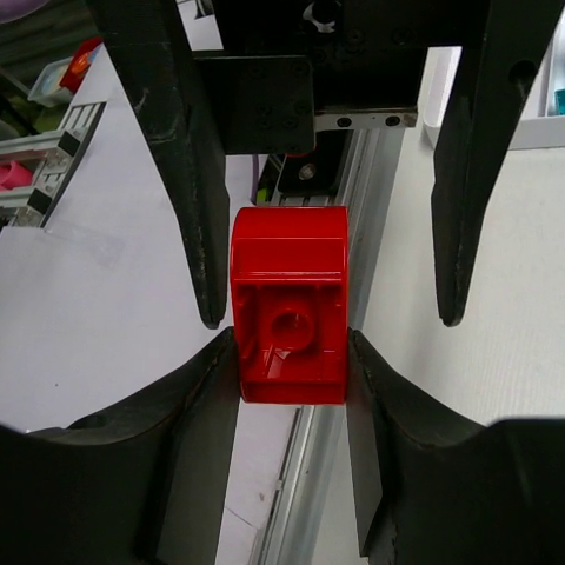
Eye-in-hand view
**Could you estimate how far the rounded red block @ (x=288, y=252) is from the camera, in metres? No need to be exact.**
The depth is 0.13 metres.

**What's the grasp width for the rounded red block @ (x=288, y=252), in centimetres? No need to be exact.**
It's about 3 centimetres across.

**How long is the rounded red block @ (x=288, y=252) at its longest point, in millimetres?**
59 millimetres end to end.

